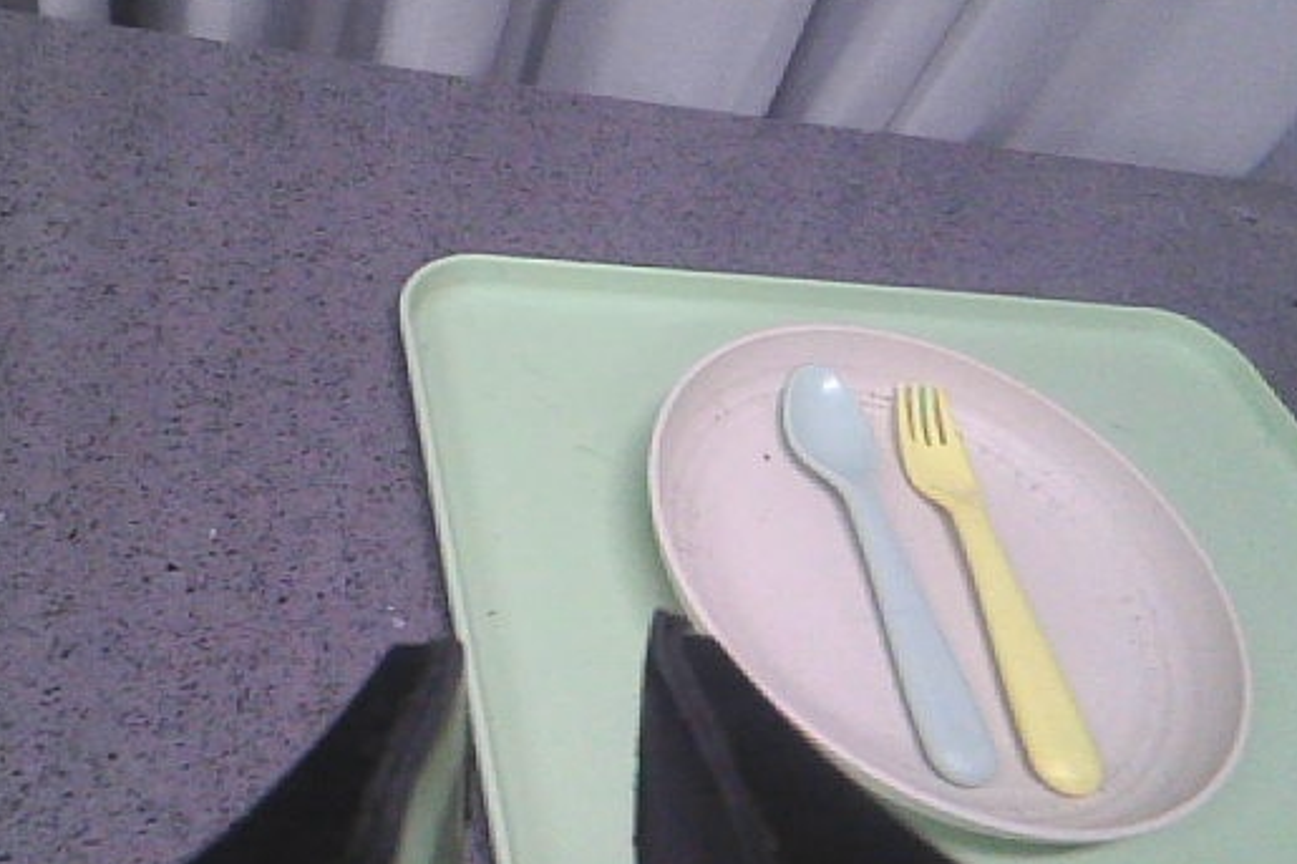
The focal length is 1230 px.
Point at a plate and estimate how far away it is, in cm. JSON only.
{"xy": [756, 540], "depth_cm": 40.0}
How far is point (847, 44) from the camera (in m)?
0.599
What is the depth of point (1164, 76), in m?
0.657
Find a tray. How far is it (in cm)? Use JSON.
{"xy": [542, 363], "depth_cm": 43.7}
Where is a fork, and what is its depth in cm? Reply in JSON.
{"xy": [1059, 741], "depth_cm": 37.0}
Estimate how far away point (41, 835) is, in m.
0.284
